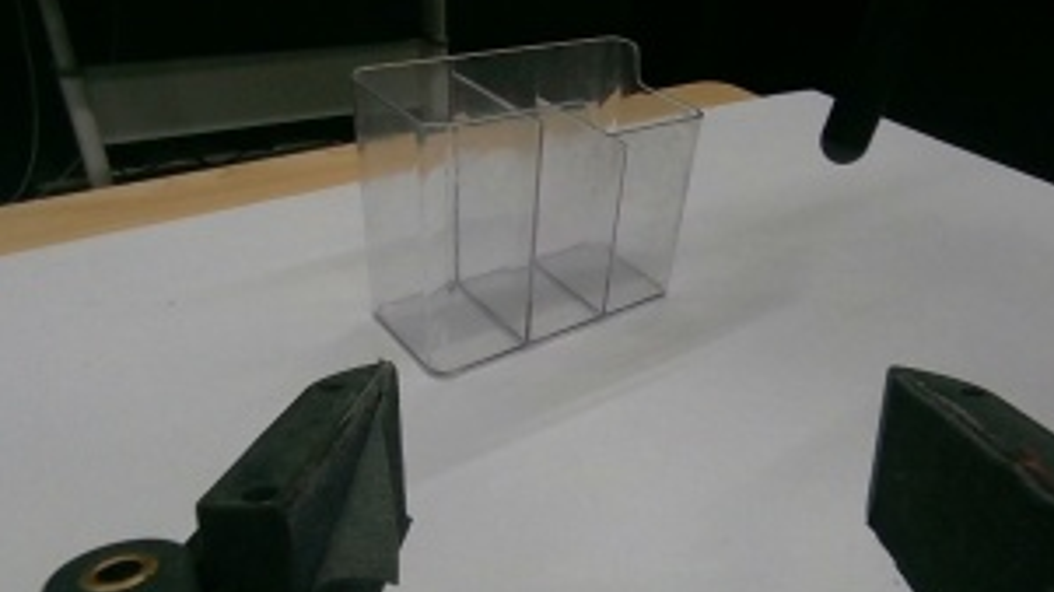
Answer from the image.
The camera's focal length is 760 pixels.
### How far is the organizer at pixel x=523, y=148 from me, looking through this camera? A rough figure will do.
26 cm.

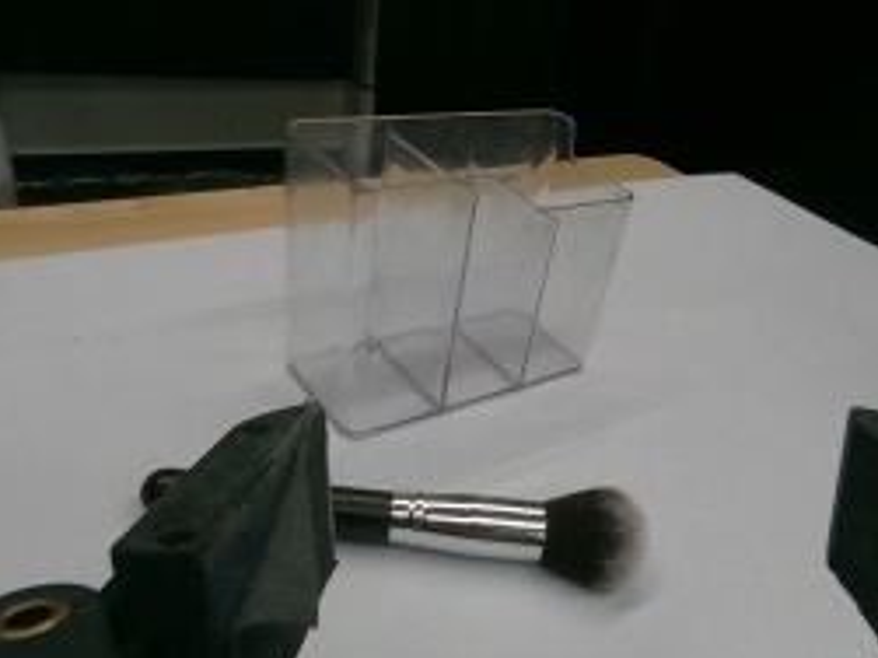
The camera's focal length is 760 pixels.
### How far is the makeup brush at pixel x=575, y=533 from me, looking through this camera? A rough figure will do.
25 cm.

